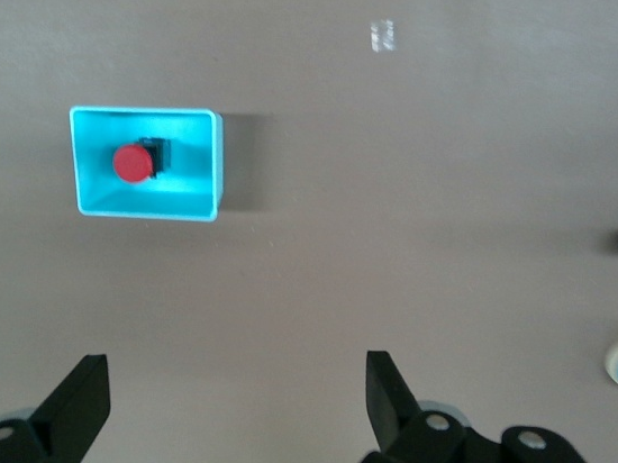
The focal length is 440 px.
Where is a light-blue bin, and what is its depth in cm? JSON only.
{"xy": [185, 192], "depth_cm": 50.1}
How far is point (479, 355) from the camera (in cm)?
52.2
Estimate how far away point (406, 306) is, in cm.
51.4
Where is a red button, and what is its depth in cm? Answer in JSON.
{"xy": [133, 162], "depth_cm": 41.8}
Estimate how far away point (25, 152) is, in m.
0.51
